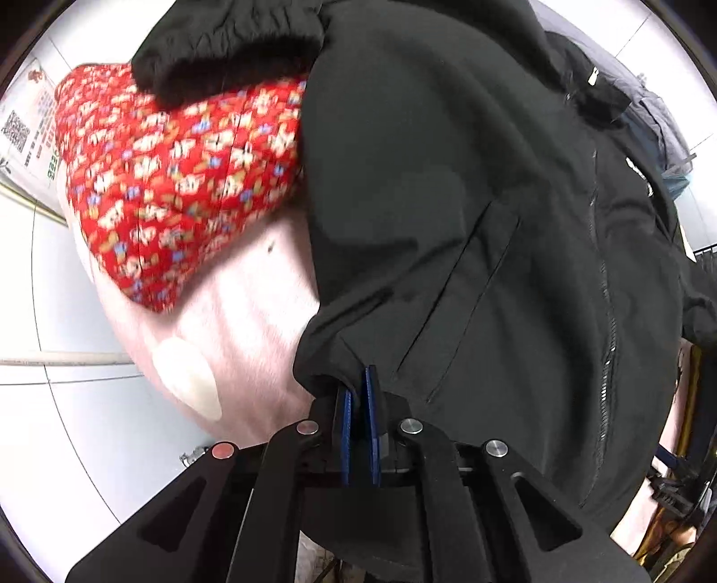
(1) What's the distance to the spot at (354, 232) from the camera position? Use centimetres. Just the number.
Solution: 13.0
(2) Find the depth of the spot at (534, 315). Use centimetres. Just the number.
Solution: 15.6
(3) Depth reading at the spot at (453, 504)? Use centimetres. Just the number.
Solution: 4.4
(4) How far is the spot at (433, 529) from me, looking through this camera? Use centimetres. Just the number.
Solution: 3.8
(5) how far between the spot at (526, 288) and the spot at (354, 232)
Use centimetres. Just the number.
Solution: 11.9
